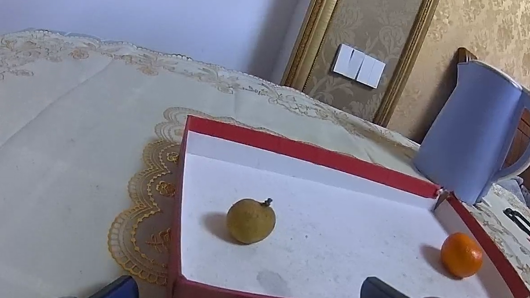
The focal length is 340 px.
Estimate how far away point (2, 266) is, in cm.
13.1
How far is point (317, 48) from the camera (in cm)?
85.1
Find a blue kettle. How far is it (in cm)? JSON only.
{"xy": [463, 150], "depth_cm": 45.9}
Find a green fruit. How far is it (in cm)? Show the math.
Position in the image: (250, 219)
Edge pixels: (226, 221), (275, 221)
Size in pixels = 275 − 226 = 49 px
True size ≈ 3.0 cm
Distance from the camera = focal length × true size / size in pixels = 340 × 3.0 / 49 = 20.8 cm
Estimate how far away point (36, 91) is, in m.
0.303
